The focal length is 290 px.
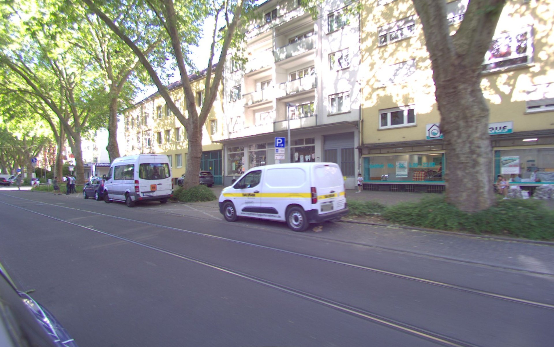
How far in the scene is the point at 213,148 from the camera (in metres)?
32.2

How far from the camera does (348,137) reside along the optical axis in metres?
21.1

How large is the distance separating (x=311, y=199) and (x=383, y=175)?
56.5 ft

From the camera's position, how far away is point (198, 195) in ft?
50.8

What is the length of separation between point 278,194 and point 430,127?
1286 centimetres

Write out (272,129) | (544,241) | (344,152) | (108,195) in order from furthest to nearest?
(272,129)
(344,152)
(108,195)
(544,241)

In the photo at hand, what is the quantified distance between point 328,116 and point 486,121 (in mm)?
15717

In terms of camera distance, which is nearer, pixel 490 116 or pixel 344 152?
pixel 490 116

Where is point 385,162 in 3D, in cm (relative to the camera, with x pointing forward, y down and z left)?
(2303, -75, -902)

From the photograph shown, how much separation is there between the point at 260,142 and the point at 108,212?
16.2m

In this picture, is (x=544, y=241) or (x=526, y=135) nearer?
(x=544, y=241)

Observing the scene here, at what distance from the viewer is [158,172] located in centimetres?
1456

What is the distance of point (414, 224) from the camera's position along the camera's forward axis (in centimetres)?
748

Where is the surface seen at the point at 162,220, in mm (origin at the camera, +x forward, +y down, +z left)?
(10030, 1612, 3832)

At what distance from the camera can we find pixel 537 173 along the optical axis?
47.1 feet

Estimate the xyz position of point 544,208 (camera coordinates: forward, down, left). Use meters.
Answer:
(6.40, 0.78, -6.04)

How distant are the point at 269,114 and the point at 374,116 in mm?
11057

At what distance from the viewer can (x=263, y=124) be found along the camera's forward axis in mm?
28406

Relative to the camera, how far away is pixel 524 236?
600 cm

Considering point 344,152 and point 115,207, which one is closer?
point 115,207

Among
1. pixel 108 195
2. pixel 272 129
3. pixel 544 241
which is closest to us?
pixel 544 241

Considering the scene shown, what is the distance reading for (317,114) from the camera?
22.2 metres

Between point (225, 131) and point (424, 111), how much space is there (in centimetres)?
1963
